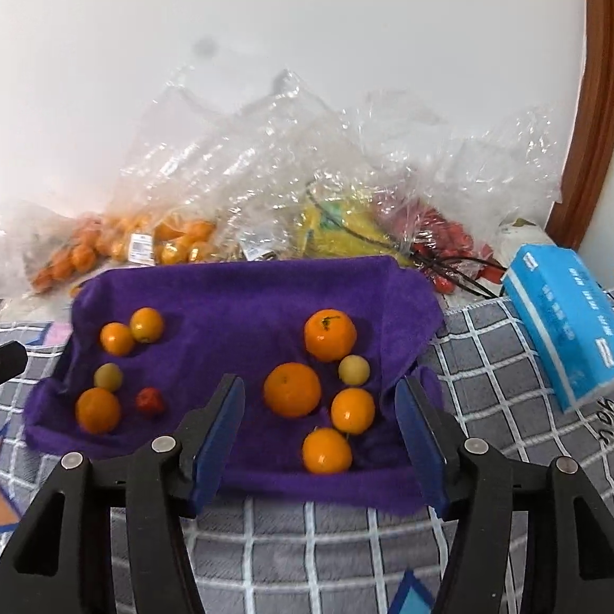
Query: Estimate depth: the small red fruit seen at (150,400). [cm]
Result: 22.8 cm
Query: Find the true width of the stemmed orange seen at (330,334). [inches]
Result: 1.7 in
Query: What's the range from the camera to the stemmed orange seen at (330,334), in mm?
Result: 251 mm
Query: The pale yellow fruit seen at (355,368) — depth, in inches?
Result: 9.6 in
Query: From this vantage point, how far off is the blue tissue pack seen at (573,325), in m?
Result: 0.208 m
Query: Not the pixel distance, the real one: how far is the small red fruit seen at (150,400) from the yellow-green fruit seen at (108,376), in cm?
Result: 5.3 cm
